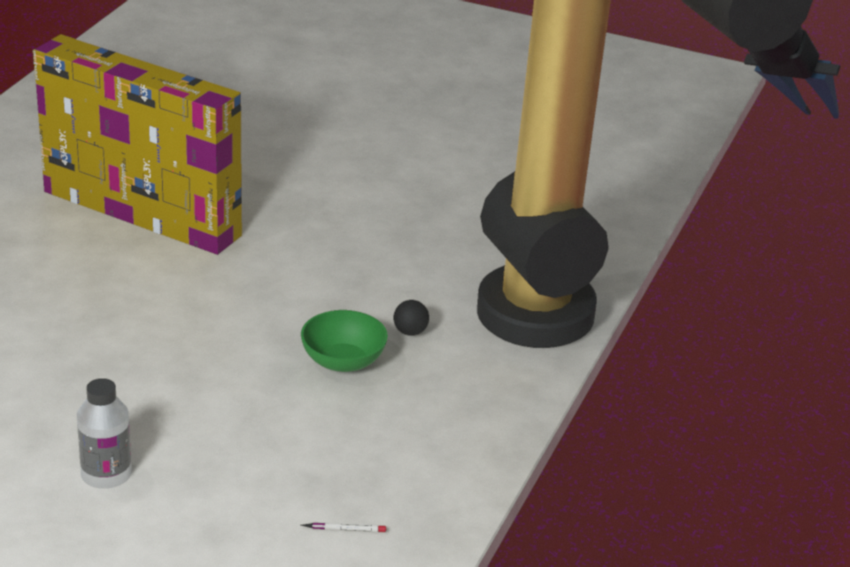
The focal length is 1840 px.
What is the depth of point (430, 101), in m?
2.662
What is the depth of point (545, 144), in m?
2.046
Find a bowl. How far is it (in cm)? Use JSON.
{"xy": [343, 339], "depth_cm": 214.7}
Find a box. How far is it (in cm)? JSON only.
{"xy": [140, 143], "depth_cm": 227.0}
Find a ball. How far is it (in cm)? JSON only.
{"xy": [411, 317], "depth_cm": 214.4}
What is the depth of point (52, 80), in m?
2.295
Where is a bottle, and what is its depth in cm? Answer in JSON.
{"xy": [104, 437], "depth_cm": 187.8}
